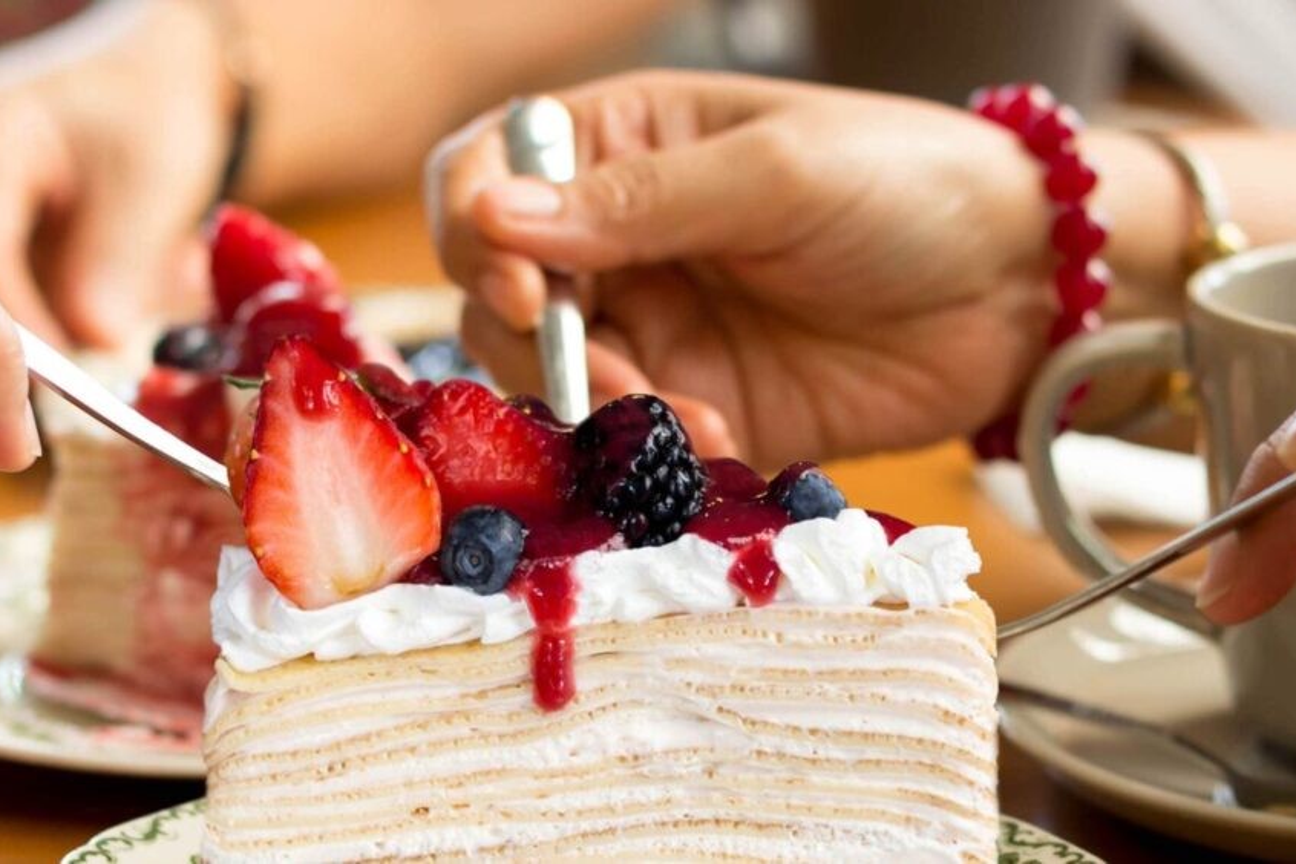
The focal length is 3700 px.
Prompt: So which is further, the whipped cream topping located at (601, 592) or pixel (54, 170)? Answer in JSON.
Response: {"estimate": "pixel (54, 170)"}

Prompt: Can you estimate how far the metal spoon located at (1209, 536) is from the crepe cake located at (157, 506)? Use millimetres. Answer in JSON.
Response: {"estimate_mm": 233}

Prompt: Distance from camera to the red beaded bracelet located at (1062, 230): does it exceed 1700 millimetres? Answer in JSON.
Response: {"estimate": false}

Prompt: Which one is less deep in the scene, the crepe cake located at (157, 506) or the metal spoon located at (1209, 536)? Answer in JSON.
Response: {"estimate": "metal spoon"}

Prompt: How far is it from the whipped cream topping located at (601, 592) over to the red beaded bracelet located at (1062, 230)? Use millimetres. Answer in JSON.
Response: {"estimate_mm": 248}

